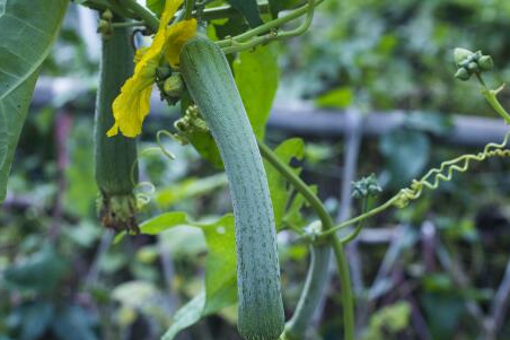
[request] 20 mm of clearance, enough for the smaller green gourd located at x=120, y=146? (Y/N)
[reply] N
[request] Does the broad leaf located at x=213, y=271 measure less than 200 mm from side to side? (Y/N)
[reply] Y
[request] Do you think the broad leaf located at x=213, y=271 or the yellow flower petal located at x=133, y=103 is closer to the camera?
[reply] the yellow flower petal
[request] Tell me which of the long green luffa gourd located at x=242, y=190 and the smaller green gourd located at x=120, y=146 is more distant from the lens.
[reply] the smaller green gourd
